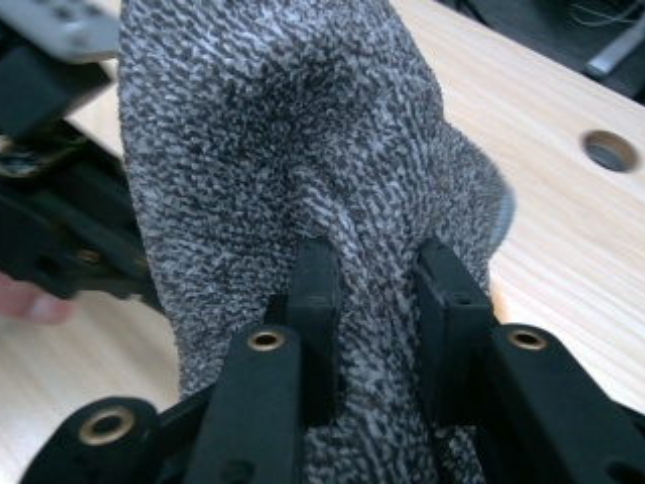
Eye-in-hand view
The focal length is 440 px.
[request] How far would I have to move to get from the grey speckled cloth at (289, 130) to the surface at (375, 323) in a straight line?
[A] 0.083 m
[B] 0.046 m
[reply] B
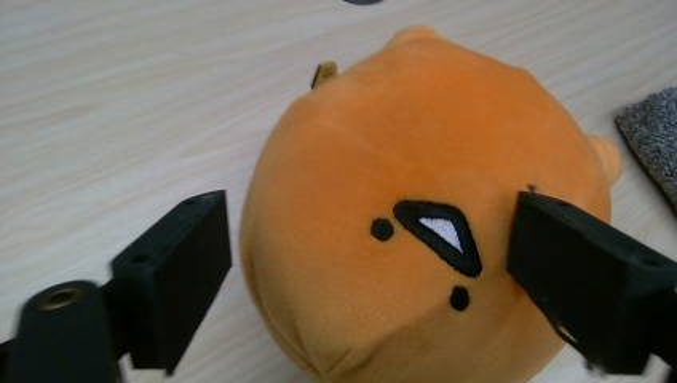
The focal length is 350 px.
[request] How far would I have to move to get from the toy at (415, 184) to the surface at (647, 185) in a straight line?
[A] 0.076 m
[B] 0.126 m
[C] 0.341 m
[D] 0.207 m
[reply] D
